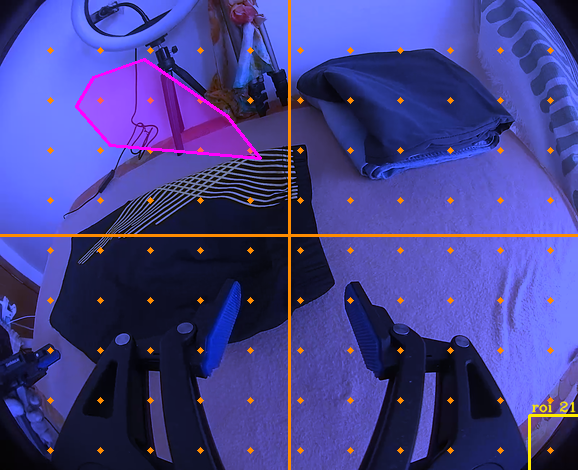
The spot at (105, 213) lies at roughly 32.7 centimeters from the camera.
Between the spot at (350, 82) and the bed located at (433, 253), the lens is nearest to the bed located at (433, 253).
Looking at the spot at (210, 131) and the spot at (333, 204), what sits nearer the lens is the spot at (333, 204).
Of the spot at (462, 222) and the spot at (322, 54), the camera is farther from the spot at (322, 54).
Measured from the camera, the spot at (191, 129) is 41.7 centimeters away.
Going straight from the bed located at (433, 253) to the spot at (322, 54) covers 40.5 centimeters.
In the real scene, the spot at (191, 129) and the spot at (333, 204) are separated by 37.5 centimeters, point to point.
